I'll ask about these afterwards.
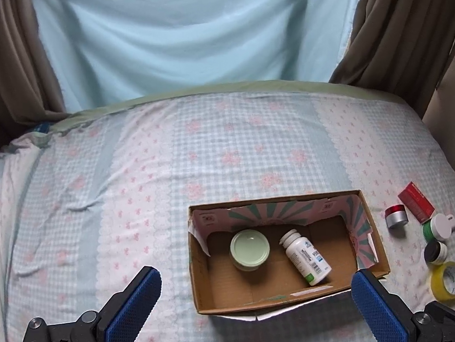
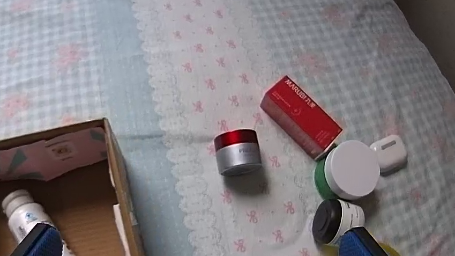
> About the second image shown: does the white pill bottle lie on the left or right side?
left
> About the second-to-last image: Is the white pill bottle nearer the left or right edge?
right
